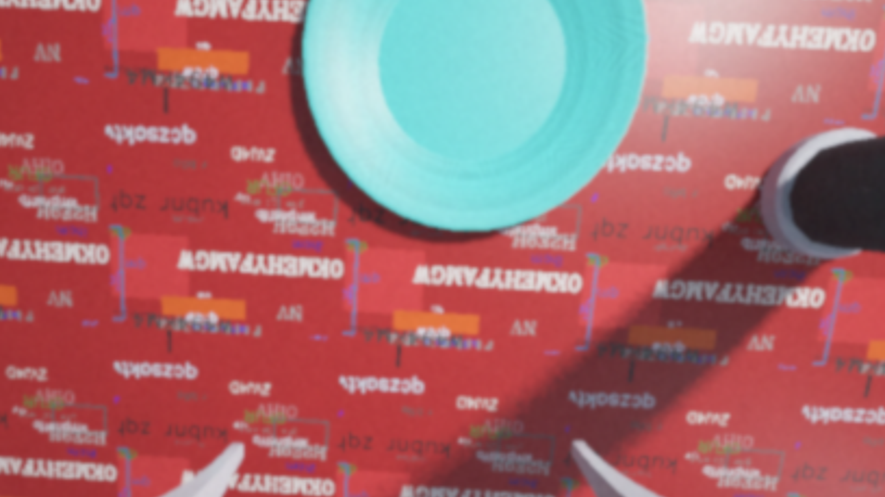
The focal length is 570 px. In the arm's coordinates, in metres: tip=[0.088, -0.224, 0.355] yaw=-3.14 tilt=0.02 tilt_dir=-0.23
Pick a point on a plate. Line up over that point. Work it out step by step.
Plate: at (476, 46)
Spot straight below the gripper: (410, 297)
Error right in the image ≈ 0.048 m
Error up in the image ≈ 0.183 m
Image right, in the arm's axes = (cos(yaw), sin(yaw)) = (cos(-3.14), sin(-3.14)) = (-1.000, -0.002)
Image up, in the arm's axes = (-sin(yaw), cos(yaw)) = (0.002, -1.000)
Move = error right * image right + error up * image up = 0.048 * (-1.000, -0.002) + 0.183 * (0.002, -1.000) = (-0.048, -0.183) m
New position = tip + move = (0.088, -0.224) + (-0.048, -0.183) = (0.040, -0.407) m
Length of the move = sqrt((-0.048)^2 + (-0.183)^2) = 0.189 m
Lined up before moving (within 0.02 m)? 0.189 >= 0.02, so no
